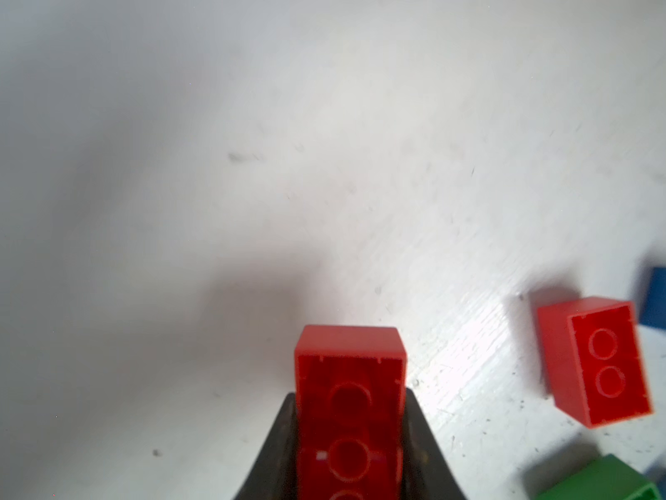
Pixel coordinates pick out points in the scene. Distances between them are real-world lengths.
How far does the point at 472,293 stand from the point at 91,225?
0.192 meters

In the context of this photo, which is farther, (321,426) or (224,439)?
(224,439)

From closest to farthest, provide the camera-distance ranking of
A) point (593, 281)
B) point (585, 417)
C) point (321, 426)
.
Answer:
point (321, 426), point (585, 417), point (593, 281)

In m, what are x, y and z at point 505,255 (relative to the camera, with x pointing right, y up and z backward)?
(0.090, -0.002, -0.143)

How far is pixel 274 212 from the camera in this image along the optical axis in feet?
0.464

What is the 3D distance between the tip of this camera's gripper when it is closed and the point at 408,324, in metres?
0.059

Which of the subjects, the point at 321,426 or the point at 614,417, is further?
the point at 614,417

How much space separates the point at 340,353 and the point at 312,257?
0.230 feet

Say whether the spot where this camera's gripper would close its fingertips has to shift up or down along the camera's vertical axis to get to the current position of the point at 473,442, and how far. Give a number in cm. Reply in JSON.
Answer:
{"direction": "down", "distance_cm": 4.3}

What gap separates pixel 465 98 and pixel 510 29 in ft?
0.145

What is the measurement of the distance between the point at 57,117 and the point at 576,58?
0.270 metres

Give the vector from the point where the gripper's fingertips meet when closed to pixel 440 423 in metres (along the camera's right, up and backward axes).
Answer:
(0.052, -0.033, -0.046)

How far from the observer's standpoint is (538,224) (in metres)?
0.144

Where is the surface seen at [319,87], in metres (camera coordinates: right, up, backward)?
(-0.007, 0.078, -0.143)

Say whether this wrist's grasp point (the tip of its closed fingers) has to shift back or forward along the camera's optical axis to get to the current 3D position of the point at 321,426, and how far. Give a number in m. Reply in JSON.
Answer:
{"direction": "back", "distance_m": 0.018}

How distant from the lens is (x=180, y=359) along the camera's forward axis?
0.140 meters

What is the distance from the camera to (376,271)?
0.141 m

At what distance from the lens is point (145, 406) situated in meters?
0.139

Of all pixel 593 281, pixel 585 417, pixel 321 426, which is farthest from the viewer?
pixel 593 281

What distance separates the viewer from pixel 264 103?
0.142 metres

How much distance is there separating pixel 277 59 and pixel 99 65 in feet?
0.289

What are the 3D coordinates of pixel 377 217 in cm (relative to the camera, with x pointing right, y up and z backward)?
(2.3, 1.5, -14.2)

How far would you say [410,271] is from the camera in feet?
0.465

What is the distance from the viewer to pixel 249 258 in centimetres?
14.1

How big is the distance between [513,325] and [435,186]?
7.9 centimetres

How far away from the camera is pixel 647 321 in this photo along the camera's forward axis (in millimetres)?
141

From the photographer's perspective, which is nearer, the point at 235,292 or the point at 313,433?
the point at 313,433
